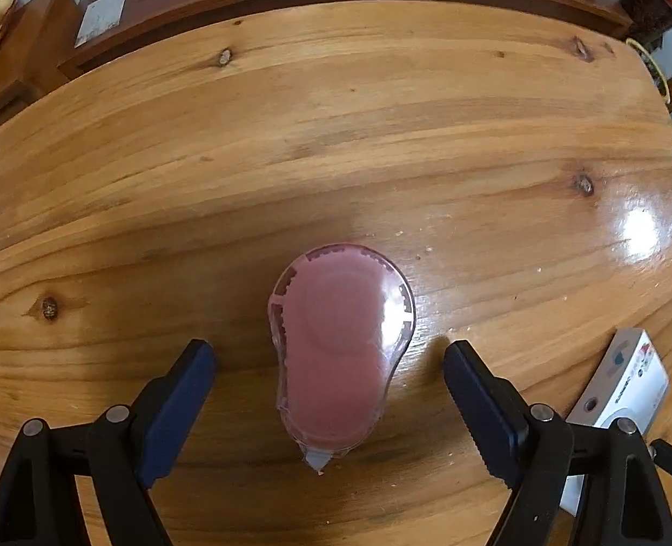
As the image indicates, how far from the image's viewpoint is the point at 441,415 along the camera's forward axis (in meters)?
0.115

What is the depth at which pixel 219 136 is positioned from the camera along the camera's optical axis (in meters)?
0.120

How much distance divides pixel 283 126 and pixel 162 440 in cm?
11.7

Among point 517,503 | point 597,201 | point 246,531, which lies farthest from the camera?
point 597,201

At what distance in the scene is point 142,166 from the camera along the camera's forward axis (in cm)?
11.8

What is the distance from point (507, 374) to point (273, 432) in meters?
0.094

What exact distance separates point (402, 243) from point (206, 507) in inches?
5.35

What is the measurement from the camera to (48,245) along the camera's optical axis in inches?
4.42

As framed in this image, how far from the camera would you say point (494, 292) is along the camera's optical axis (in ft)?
0.393

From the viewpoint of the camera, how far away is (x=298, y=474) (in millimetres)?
110

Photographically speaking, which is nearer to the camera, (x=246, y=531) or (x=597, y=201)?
(x=246, y=531)

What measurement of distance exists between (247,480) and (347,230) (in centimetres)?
10.5

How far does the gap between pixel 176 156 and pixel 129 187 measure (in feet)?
0.080

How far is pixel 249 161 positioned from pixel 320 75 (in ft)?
0.163

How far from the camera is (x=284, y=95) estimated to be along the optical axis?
12.3 cm

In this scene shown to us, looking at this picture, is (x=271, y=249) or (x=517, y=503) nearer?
(x=517, y=503)

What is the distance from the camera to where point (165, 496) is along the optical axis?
0.347 feet

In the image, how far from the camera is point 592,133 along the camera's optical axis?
0.130m

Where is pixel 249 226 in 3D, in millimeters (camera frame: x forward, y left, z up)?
(118, 32, 17)

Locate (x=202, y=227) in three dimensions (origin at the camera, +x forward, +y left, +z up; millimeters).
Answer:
(117, 50, 17)

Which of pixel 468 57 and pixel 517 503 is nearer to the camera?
pixel 517 503

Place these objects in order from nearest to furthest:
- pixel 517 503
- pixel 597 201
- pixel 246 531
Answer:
pixel 517 503, pixel 246 531, pixel 597 201

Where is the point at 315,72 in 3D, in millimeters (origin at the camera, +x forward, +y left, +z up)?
(124, 8, 86)
